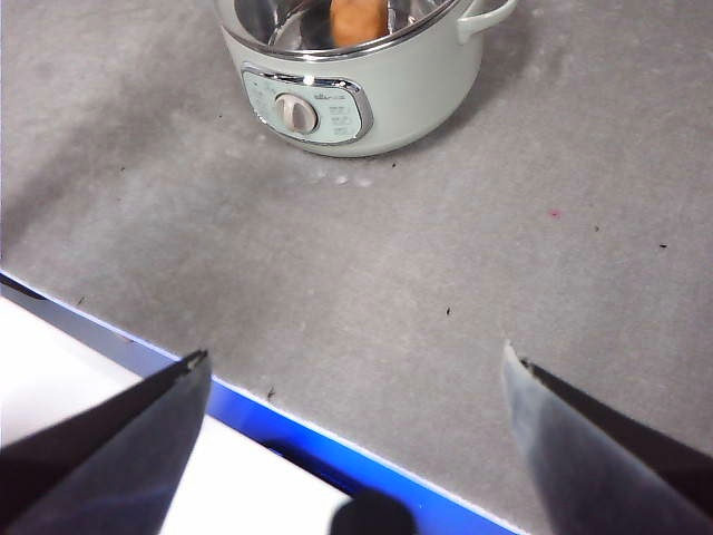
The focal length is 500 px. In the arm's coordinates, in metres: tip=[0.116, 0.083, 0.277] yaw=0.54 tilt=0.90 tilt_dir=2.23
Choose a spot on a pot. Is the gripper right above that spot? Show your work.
Pot: pixel (358, 95)
Spot straight below the gripper: (412, 484)
Gap right in the picture ≈ -0.030 m
Gap up in the picture ≈ 0.282 m
Picture right, in the arm's axes = (cos(yaw), sin(yaw)) = (cos(0.54), sin(0.54)) = (0.858, 0.514)
Picture up, in the arm's axes = (-sin(yaw), cos(yaw)) = (-0.514, 0.858)
Move = gap right × picture right + gap up × picture up = -0.030 × (0.858, 0.514) + 0.282 × (-0.514, 0.858) = (-0.171, 0.227) m
Goal = tip + move = (0.116, 0.083) + (-0.171, 0.227) = (-0.055, 0.310) m
Distance to move = √((-0.171)² + 0.227²) = 0.284 m
Lined up (within 0.02 m)? 0.284 ≥ 0.02, so no
